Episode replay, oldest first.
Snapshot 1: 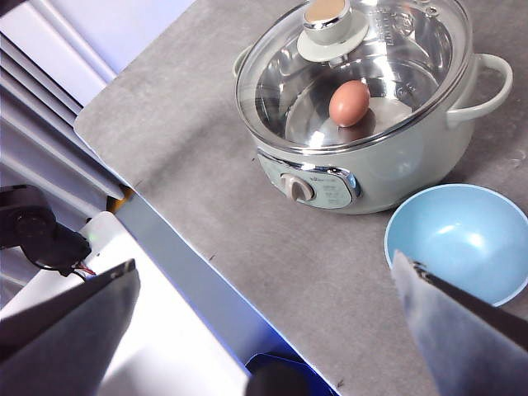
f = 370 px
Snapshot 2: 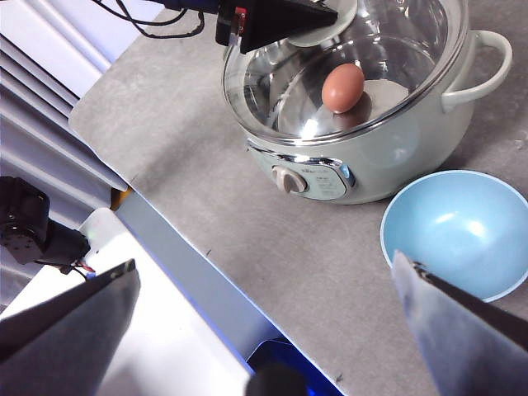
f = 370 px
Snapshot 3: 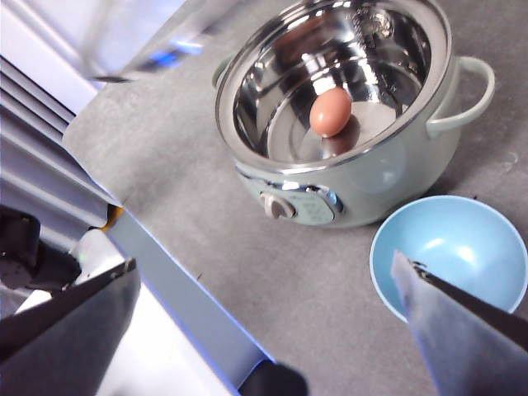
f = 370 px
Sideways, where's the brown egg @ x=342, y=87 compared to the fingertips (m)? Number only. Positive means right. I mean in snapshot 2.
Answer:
0.08
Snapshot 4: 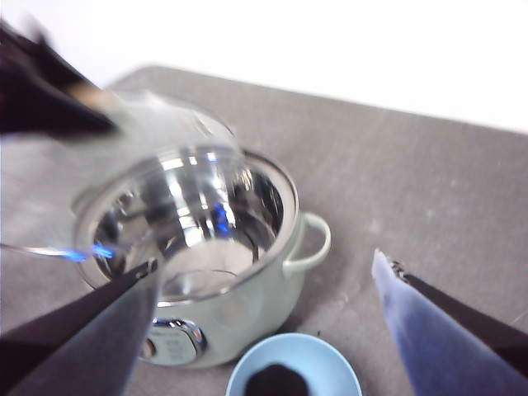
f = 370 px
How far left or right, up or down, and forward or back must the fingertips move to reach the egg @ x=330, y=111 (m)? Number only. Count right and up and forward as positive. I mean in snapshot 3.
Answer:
0.07, 0.01, 0.30
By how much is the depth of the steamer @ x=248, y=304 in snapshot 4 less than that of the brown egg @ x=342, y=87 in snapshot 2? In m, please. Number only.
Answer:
0.05
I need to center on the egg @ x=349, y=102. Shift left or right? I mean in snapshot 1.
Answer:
right
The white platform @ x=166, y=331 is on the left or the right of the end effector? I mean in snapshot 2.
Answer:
left
